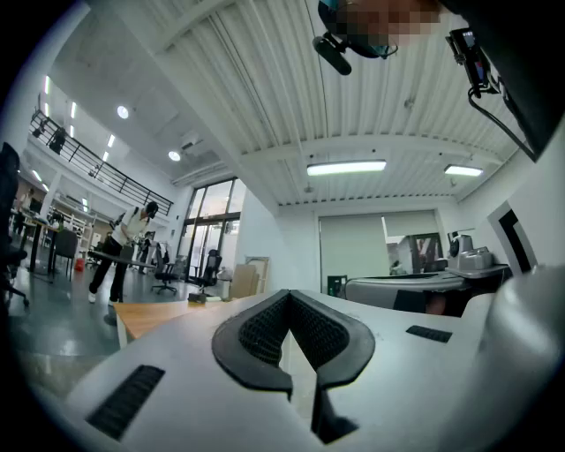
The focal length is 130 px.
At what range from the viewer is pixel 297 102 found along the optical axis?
1.242 meters

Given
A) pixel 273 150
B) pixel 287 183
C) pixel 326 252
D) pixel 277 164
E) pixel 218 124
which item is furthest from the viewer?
pixel 326 252

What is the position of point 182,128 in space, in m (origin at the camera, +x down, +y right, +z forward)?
(-3.473, -3.753, 3.480)

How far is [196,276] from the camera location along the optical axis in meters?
2.555

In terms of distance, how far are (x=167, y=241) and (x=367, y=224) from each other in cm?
747.7

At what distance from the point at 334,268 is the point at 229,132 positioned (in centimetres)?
339.3

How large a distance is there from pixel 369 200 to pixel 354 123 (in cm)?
227.8

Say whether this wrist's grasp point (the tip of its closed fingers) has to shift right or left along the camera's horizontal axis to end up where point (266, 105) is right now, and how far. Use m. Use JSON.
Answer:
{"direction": "left", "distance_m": 0.248}

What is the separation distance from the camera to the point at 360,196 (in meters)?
3.116

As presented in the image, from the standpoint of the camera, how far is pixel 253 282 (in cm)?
306.1

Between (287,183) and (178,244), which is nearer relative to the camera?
(287,183)

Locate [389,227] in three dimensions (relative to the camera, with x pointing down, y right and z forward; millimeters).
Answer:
(75, 2718, 3020)

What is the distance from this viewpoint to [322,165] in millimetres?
1807

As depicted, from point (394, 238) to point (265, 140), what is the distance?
12.035 ft

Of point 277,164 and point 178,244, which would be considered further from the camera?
point 178,244

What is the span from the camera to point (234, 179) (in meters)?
5.282

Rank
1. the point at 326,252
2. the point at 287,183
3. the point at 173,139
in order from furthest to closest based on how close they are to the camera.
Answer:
the point at 173,139
the point at 326,252
the point at 287,183

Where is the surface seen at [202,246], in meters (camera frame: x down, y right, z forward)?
(0.822, -3.084, 4.437)

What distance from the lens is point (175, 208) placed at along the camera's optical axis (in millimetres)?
5349

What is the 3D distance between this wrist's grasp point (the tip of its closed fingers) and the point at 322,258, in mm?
3281

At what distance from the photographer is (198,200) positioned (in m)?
5.516

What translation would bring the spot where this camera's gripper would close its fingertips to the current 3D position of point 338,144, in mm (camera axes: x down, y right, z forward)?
(-1171, 717, 1524)

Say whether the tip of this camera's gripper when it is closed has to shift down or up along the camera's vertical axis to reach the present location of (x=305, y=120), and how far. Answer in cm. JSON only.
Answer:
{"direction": "up", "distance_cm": 136.5}

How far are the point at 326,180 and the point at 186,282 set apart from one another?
564.5cm

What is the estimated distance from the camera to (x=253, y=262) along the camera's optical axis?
3.405 metres

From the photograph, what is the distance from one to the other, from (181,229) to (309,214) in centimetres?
552.5
